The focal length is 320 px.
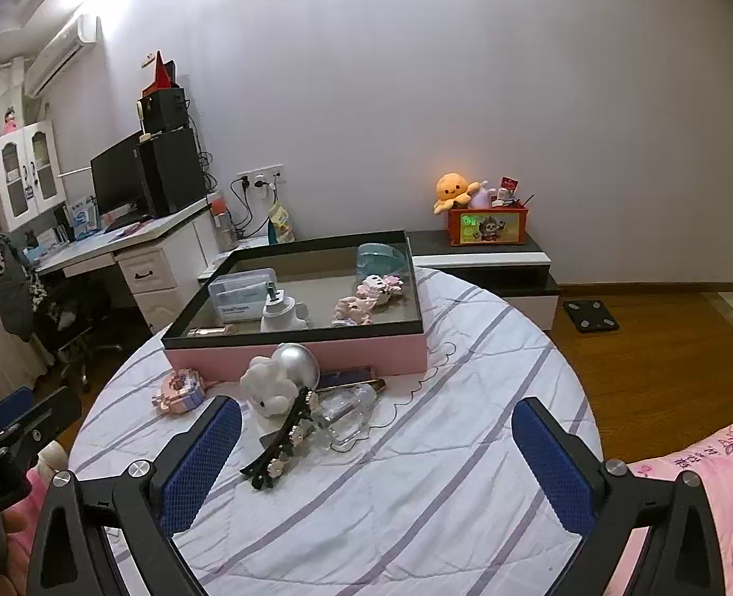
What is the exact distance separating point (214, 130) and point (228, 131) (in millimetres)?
85

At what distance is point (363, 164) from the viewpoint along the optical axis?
136.9cm

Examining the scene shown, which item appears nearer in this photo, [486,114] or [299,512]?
[299,512]

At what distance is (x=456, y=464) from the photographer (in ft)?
0.684

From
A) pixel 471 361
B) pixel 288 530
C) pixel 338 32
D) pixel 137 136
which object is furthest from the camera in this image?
pixel 137 136

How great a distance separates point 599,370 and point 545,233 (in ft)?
2.357

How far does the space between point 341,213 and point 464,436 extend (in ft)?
4.528

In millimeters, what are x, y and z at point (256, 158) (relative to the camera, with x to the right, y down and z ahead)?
(-528, -667, 1390)

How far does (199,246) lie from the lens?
4.337 ft

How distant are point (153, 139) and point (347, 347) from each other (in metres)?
1.357

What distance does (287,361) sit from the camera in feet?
0.836

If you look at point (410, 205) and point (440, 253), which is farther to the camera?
point (410, 205)

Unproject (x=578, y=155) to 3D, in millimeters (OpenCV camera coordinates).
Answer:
(996, -685, 1192)

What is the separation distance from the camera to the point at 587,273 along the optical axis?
4.880ft

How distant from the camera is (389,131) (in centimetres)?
127.8

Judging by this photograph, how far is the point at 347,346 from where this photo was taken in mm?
288

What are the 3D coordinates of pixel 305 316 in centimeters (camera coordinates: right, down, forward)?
(-7.3, 2.2, 38.4)

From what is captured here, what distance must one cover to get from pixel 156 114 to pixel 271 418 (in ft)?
4.770

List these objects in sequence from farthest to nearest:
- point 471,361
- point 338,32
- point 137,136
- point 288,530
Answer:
point 137,136
point 338,32
point 471,361
point 288,530

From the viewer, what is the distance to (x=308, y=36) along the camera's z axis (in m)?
1.062

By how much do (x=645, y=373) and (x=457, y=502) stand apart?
4.690ft

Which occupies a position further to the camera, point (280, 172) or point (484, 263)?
point (280, 172)

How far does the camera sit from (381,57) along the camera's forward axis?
43.30 inches
